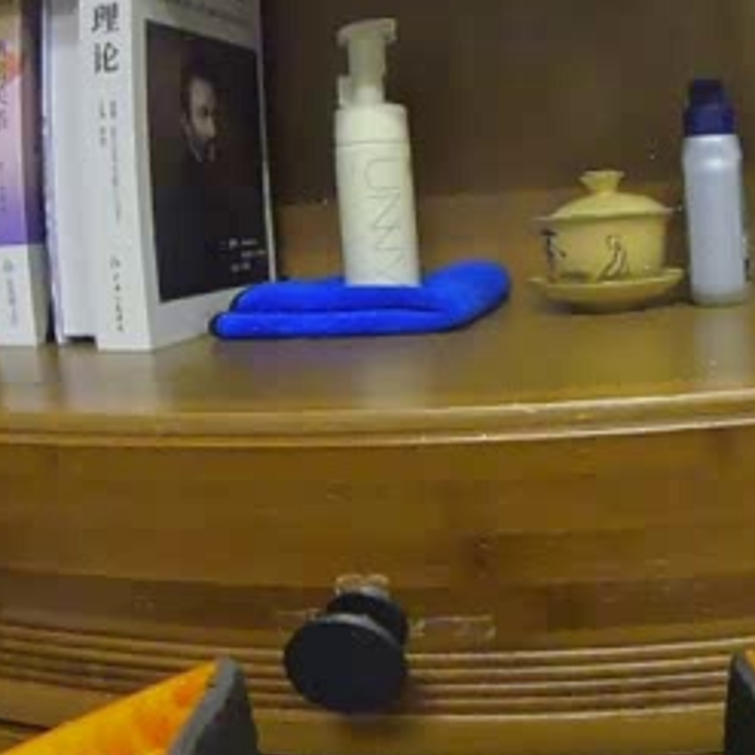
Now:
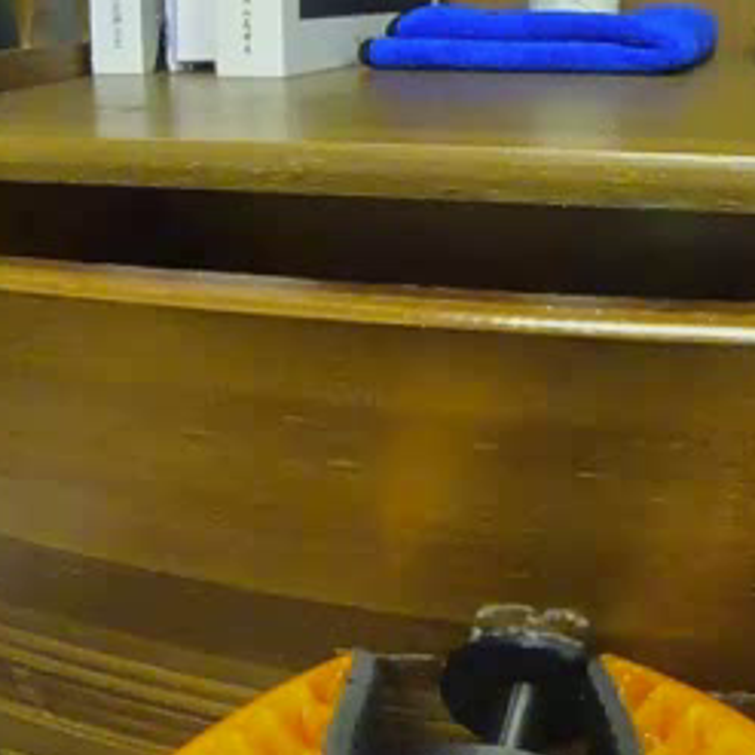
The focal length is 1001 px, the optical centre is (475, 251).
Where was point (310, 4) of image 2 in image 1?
[167, 289]
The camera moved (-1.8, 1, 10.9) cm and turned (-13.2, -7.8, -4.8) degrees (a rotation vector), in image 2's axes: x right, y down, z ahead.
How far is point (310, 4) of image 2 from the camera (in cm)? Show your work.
Same point in image 1: (167, 289)
Lens distortion: too large to triangulate
Depth by eye ≈ 40.7 cm
